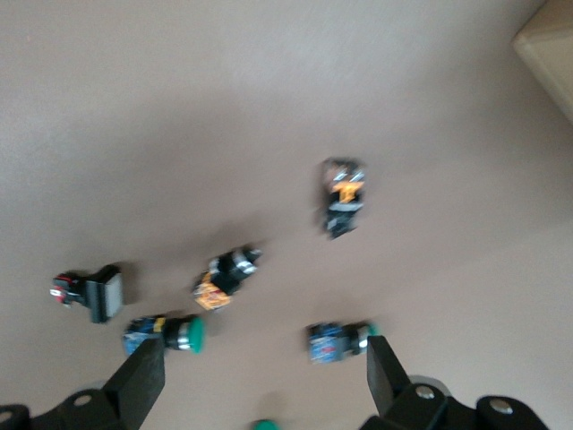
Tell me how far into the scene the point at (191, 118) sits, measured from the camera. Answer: 31.6 cm.
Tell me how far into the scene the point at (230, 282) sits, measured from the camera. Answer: 35.0 cm.
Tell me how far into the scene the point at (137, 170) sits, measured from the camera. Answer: 32.7 cm.
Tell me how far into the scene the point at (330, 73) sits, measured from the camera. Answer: 31.6 cm.
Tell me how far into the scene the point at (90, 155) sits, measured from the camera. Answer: 31.8 cm.
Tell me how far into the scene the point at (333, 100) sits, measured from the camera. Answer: 32.4 cm.
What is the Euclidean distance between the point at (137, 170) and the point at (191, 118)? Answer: 7.2 cm.
